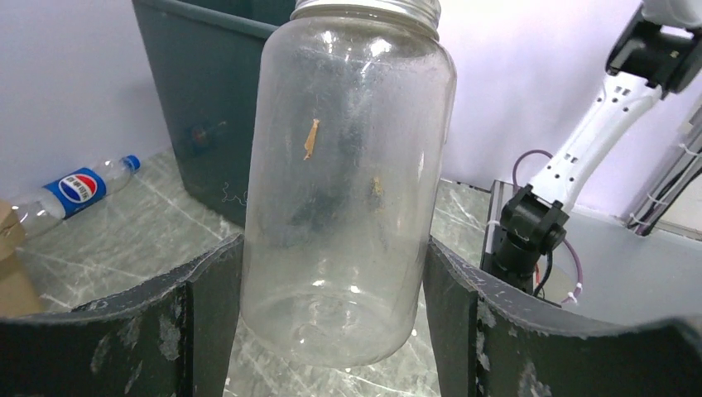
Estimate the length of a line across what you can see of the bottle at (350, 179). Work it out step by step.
Actual size ≈ 6.8 cm
Edge pixels: (250, 169), (436, 189)
Size in the image = sqrt((436 - 250)^2 + (189 - 169)^2) = 187 px
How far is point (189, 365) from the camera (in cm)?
9.2
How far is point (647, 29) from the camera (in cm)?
43.5
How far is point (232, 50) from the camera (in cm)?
40.5
